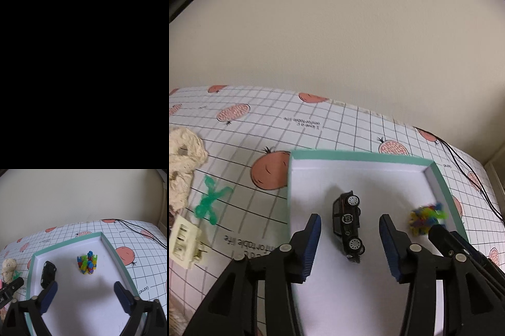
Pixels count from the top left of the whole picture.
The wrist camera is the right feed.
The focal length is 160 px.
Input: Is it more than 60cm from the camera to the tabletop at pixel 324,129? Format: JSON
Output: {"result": false}
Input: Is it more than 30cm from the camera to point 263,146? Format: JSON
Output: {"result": false}
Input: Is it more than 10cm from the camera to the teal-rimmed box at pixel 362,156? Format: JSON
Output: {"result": true}
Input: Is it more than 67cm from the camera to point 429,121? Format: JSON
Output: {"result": false}
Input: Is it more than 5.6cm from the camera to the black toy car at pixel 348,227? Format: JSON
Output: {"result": true}
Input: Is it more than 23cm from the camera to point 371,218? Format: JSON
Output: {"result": false}
